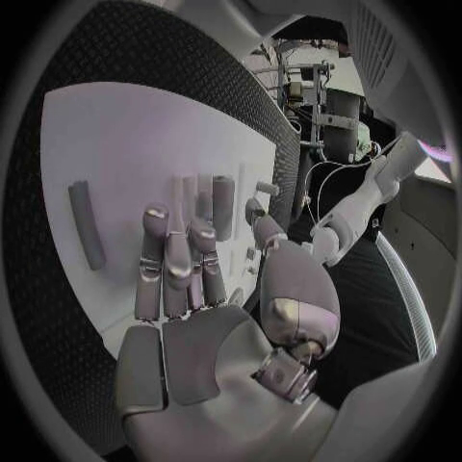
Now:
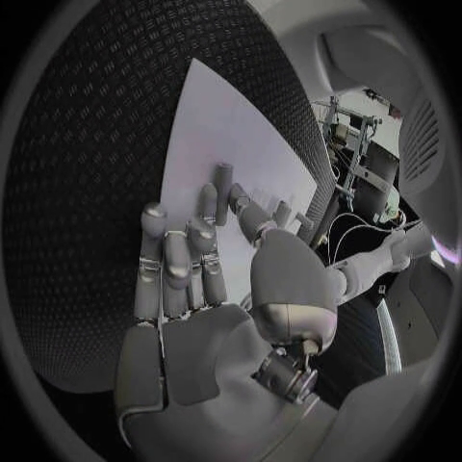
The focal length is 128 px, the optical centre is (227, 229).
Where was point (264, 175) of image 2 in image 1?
[183, 158]
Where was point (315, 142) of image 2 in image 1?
[256, 97]
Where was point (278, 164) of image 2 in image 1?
[202, 135]
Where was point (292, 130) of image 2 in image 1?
[211, 90]
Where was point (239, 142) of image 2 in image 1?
[125, 137]
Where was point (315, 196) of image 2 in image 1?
[278, 159]
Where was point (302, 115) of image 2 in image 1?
[224, 69]
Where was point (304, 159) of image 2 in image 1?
[246, 119]
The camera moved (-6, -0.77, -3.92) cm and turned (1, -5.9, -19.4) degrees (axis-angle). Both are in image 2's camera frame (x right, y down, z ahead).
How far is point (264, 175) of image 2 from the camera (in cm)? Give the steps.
Match in image 1: (183, 158)
Lens distortion: too large to triangulate
Depth ≈ 16.0 cm
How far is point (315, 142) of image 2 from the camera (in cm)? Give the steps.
Match in image 1: (256, 97)
Lens distortion: too large to triangulate
Depth ≈ 22.2 cm
